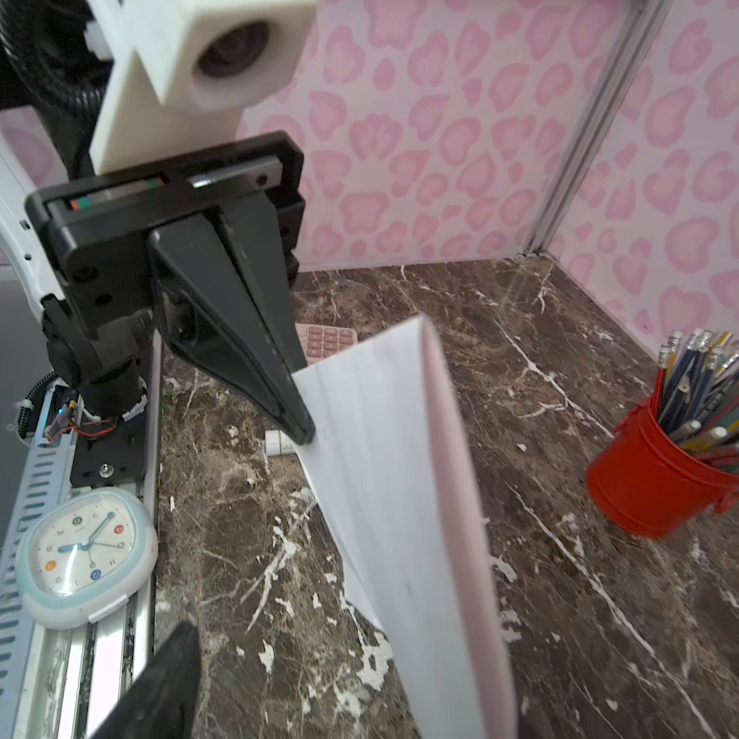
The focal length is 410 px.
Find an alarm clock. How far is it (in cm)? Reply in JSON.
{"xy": [88, 550], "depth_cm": 35.0}
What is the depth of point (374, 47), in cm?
58.1
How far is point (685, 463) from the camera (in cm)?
36.1
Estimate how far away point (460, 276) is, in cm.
72.2
